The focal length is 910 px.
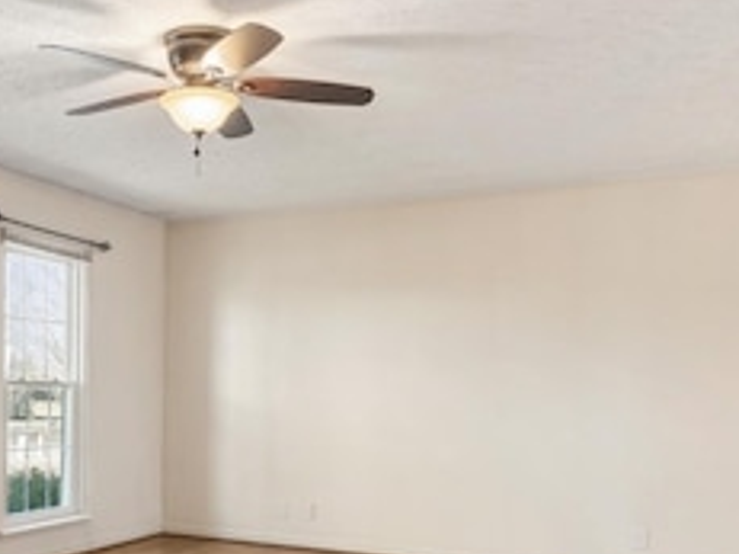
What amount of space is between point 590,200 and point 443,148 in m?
1.38

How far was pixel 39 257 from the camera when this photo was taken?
228 inches

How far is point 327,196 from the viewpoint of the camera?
20.8ft

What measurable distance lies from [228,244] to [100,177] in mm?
1512

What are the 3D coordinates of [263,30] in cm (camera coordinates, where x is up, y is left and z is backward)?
(76, 36, -299)

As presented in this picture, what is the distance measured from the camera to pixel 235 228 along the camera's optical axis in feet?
22.9

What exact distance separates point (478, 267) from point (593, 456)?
143 centimetres

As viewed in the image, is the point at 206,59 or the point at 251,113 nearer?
the point at 206,59

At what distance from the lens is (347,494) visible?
644cm

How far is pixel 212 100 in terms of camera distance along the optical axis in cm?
343

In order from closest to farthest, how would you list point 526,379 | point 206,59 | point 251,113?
1. point 206,59
2. point 251,113
3. point 526,379

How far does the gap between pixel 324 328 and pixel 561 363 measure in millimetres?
1661

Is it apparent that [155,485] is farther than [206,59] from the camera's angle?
Yes

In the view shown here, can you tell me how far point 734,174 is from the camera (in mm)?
5911

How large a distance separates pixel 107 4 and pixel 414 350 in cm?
373

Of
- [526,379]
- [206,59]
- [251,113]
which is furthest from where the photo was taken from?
[526,379]

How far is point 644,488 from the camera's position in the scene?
5809mm

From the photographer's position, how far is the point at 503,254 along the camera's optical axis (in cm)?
630

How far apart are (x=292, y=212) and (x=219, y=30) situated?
137 inches

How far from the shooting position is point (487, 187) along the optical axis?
6148mm

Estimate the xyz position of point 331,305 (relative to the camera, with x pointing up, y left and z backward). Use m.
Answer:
(-0.23, 0.32, -6.68)

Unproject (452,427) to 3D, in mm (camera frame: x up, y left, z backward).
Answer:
(-1044, -528, -6253)

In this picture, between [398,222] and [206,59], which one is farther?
[398,222]
